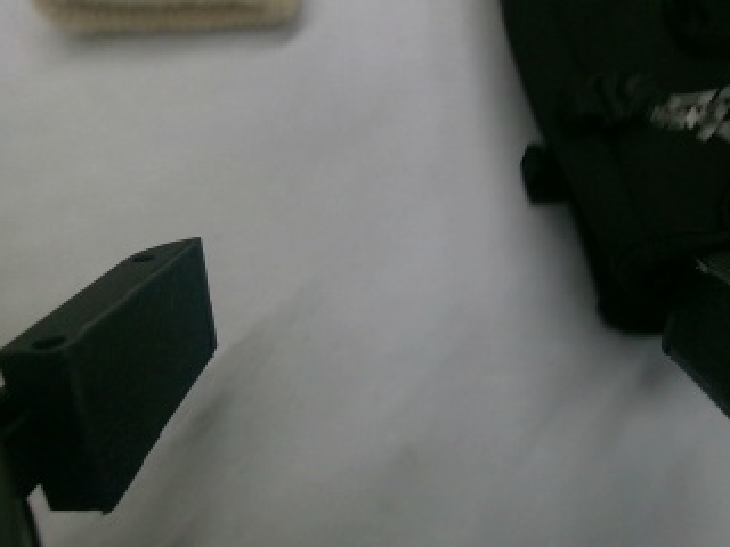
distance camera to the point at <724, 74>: 96 millimeters
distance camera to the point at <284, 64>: 152 millimeters
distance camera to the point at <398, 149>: 139 millimeters
